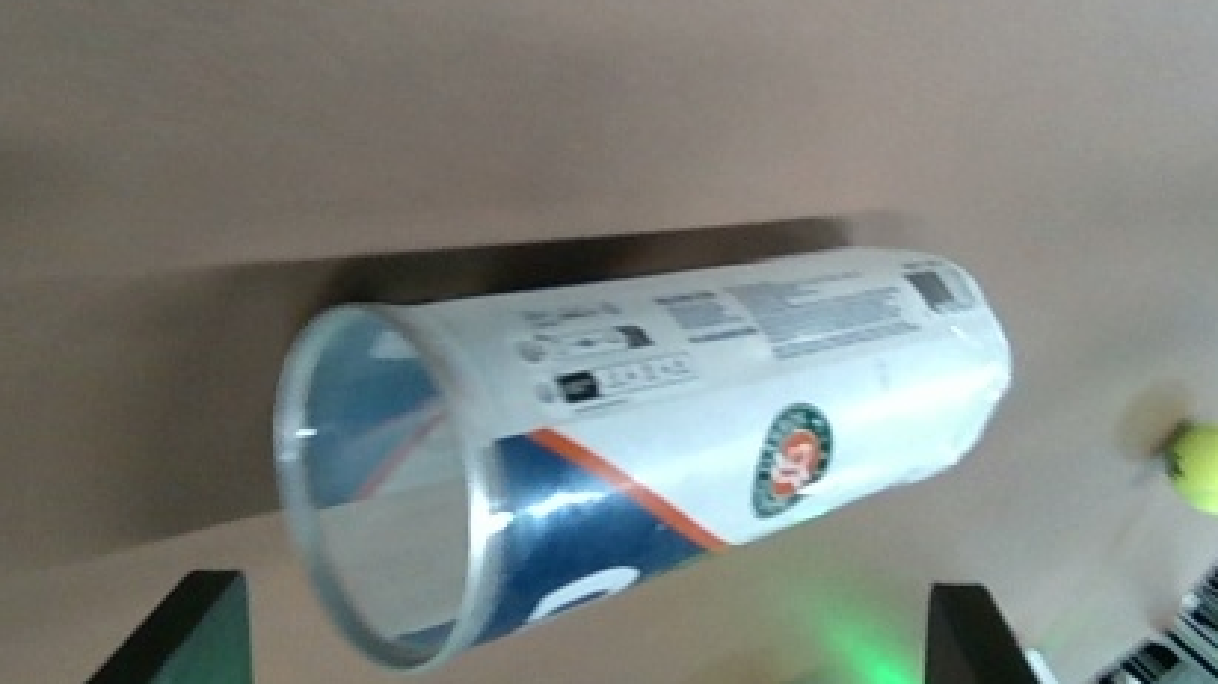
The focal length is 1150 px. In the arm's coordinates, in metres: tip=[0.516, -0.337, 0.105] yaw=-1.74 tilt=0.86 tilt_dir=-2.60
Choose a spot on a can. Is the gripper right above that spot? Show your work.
Can: pixel (511, 457)
Spot straight below the gripper: (267, 232)
Offset right in the picture ≈ 0.018 m
Offset up in the picture ≈ -0.027 m
Picture right, in the arm's axes = (cos(yaw), sin(yaw)) = (cos(-1.74), sin(-1.74)) = (-0.168, -0.986)
Picture up, in the arm's axes = (-sin(yaw), cos(yaw)) = (0.986, -0.168)
Move = offset right × picture right + offset up × picture up = 0.018 × (-0.168, -0.986) + (-0.027) × (0.986, -0.168) = (-0.030, -0.013) m
Goal = tip + move = (0.516, -0.337) + (-0.030, -0.013) = (0.486, -0.350) m
Length of the move = √((-0.030)² + (-0.013)²) = 0.033 m
Lined up (within 0.02 m)? 0.033 ≥ 0.02, so no
